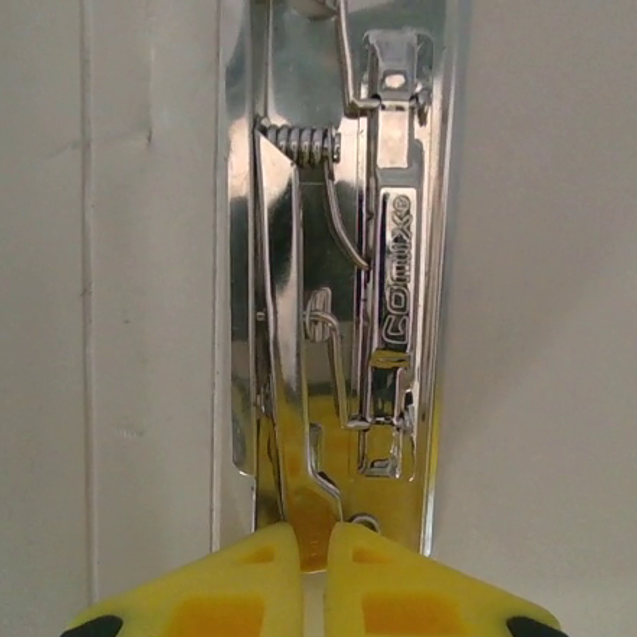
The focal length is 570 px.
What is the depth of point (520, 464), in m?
0.093
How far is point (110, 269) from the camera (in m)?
0.085
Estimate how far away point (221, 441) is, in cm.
8.9
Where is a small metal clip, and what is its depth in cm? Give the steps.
Pixel: (332, 210)
Opposite edges: (230, 283), (443, 285)
Size in the image = √((443 - 230)² + (285 - 283)²) = 213 px
True size ≈ 3.2 cm
Depth = focal length · true size / size in the image = 570 · 3.2 / 213 = 8.6 cm
